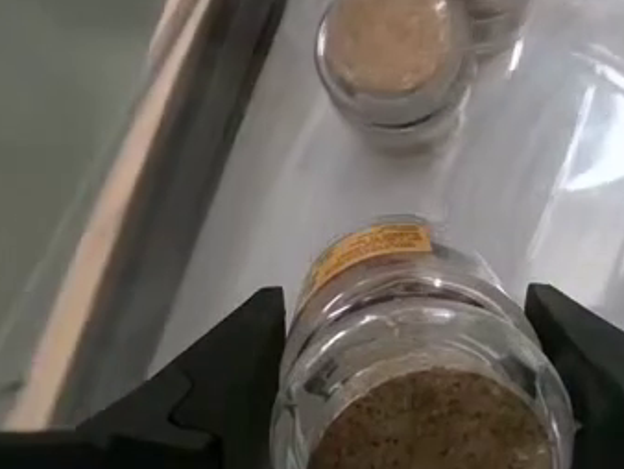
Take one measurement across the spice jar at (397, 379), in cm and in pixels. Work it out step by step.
True size ≈ 3.5 cm
Endpoints: (281, 379), (558, 379)
Apparent size = 558 - 281 = 277 px
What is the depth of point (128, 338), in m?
0.202
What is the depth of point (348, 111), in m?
0.151
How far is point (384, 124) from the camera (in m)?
0.154
